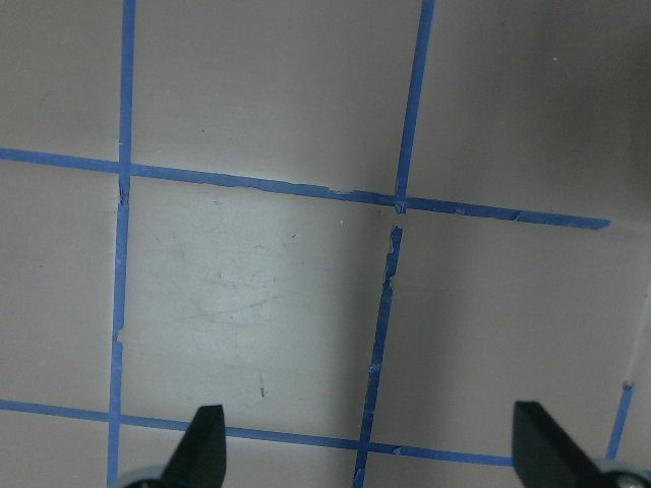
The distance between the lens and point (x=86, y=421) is forty-six centimetres.
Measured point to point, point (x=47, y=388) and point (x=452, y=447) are thirty-nine centimetres apart.
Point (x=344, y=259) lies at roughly forty-two centimetres from the camera.
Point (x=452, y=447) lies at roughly forty-six centimetres from the camera.
